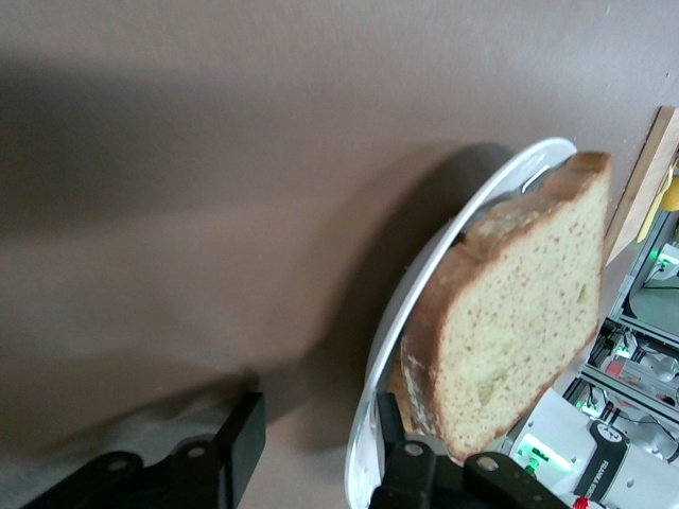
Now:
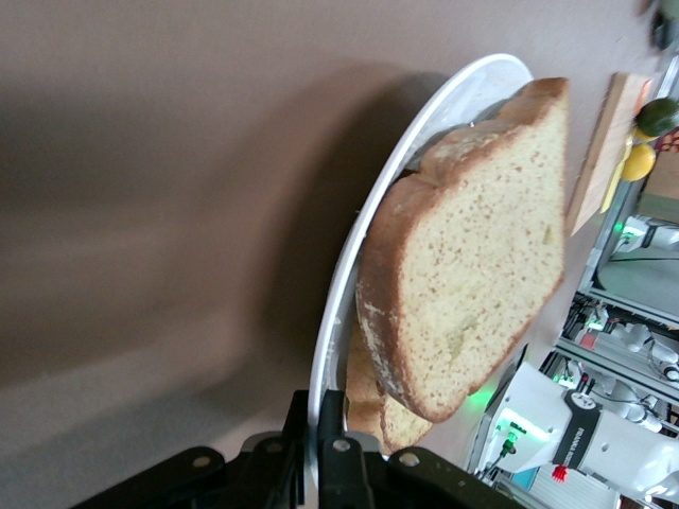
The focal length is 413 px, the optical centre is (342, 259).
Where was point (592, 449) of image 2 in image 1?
[616, 483]
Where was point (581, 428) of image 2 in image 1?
[606, 461]
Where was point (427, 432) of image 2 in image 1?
hidden
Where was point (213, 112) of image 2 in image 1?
[307, 202]
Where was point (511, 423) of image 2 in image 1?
[533, 449]
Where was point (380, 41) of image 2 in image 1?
[444, 123]
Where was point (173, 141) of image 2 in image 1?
[275, 229]
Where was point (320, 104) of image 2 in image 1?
[390, 182]
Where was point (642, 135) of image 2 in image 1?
out of view
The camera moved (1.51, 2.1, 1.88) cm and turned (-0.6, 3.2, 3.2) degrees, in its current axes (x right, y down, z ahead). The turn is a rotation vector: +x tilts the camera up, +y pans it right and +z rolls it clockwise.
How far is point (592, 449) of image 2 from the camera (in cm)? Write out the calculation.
In image 1: (616, 483)
Lens distortion: small
Without the rotation = (616, 483) rotated by (0.6, -3.2, -3.2) degrees = (594, 455)
Parallax in y = 455 - 449 = 6 px, too small to triangulate
Estimated depth ≈ 61.2 cm
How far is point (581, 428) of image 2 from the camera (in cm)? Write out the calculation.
In image 1: (606, 461)
Lens distortion: small
Without the rotation = (606, 461) rotated by (0.6, -3.2, -3.2) degrees = (584, 435)
Parallax in y = 435 - 428 = 7 px, too small to triangulate
Estimated depth ≈ 62.7 cm
